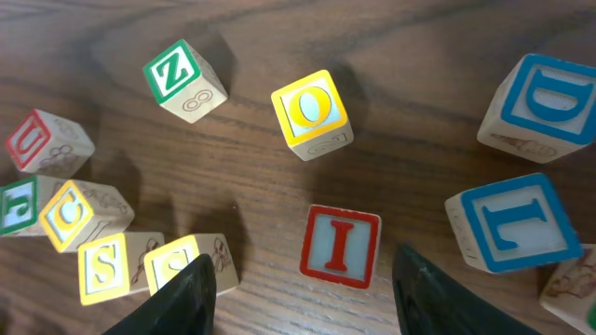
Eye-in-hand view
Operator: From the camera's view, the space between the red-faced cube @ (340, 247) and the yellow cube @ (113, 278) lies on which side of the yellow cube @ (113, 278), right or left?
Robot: right
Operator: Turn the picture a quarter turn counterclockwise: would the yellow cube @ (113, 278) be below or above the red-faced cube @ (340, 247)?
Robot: below
